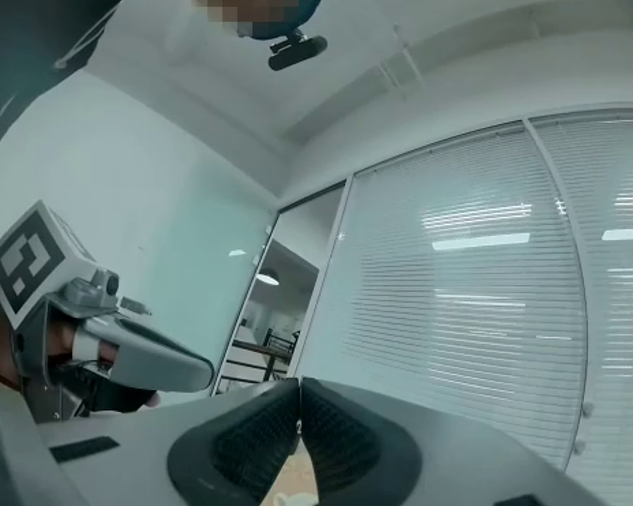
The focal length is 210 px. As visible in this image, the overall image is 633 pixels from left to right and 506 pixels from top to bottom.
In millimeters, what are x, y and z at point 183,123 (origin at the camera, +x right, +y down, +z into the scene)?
(-1242, -1292, 1608)

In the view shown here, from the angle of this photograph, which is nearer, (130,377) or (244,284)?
(130,377)

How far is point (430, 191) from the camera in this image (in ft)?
3.15

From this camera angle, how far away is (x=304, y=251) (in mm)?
2207

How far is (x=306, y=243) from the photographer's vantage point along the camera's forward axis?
7.335 ft

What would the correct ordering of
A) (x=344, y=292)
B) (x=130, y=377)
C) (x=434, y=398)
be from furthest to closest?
1. (x=344, y=292)
2. (x=434, y=398)
3. (x=130, y=377)

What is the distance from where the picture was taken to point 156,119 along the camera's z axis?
1.39 metres

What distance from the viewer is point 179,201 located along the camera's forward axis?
1.43 metres

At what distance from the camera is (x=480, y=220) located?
71.7 centimetres

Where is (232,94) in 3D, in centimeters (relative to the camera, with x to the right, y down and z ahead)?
(-91.7, -185.7, 198.4)

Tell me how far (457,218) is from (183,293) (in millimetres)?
1703

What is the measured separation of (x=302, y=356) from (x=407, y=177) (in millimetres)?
1124

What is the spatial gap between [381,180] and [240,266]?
4.035 feet

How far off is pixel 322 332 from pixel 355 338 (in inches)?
7.60

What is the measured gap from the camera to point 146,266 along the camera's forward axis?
3.892 feet

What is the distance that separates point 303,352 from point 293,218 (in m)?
1.53

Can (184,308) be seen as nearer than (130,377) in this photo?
No

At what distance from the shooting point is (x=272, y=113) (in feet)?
7.48

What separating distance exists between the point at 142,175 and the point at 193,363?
1.84m

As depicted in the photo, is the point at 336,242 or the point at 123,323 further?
the point at 336,242

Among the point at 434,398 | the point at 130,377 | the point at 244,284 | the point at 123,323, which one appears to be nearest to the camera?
the point at 130,377

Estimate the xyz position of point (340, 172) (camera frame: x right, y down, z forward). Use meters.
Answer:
(0.194, -0.640, 1.605)

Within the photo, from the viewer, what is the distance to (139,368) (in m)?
0.10
